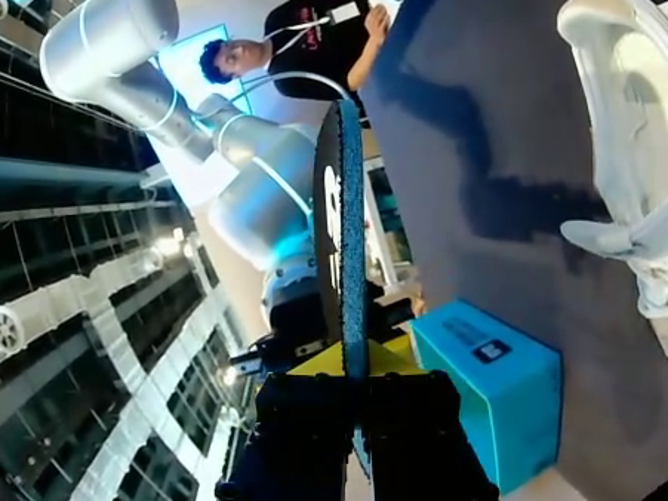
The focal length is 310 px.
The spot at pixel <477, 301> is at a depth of 63 centimetres.
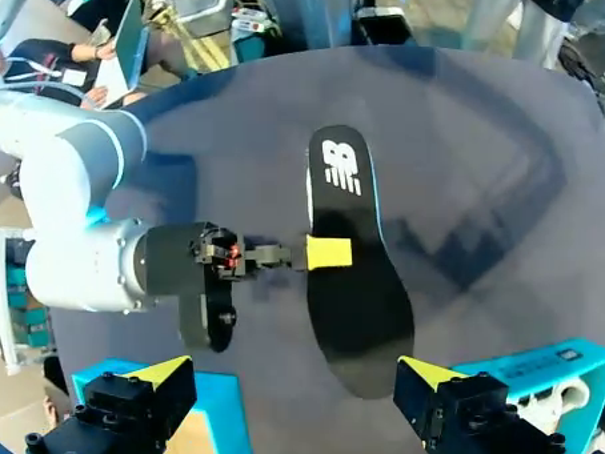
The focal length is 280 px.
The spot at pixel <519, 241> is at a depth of 42 centimetres.
